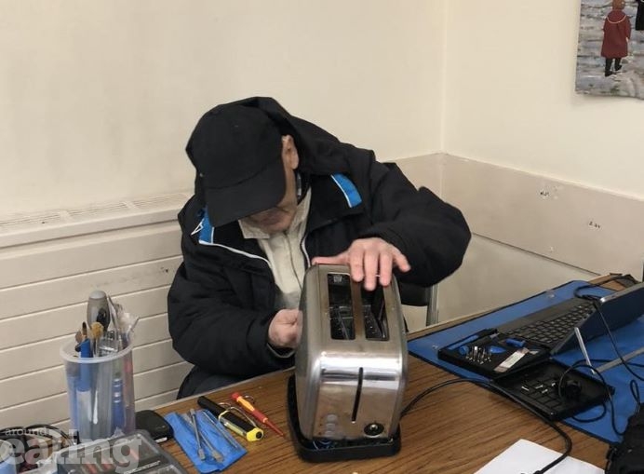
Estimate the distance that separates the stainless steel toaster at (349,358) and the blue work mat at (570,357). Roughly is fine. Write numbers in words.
sixty centimetres

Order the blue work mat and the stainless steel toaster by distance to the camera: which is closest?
the stainless steel toaster

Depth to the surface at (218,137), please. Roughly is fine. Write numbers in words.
two hundred twenty-two centimetres

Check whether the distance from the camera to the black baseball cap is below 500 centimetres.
yes

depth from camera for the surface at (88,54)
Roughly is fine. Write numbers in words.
two hundred sixty-two centimetres

